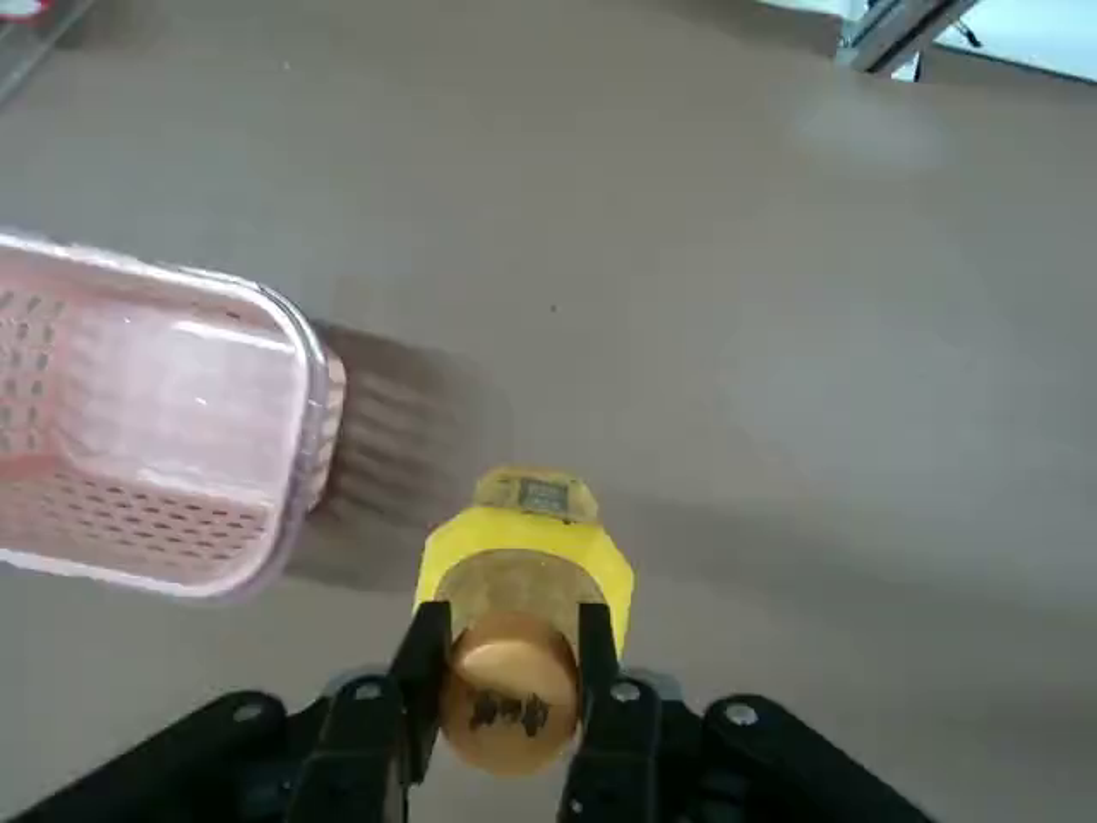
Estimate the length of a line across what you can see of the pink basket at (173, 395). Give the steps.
Physical size: about 19.4 cm
Edges: (121, 584), (181, 269)
Size in pixels = sqrt((181 - 121)^2 + (584 - 269)^2) = 321 px
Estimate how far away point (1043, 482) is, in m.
0.601
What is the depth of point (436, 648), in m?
0.130
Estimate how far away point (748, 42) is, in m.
0.573
